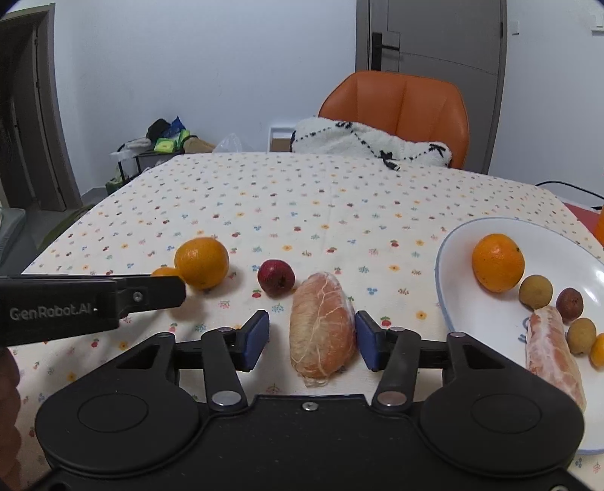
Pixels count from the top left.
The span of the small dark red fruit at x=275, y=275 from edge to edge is 1 inch.
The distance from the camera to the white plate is 6 inches.
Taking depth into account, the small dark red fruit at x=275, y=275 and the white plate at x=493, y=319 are 6 inches apart.
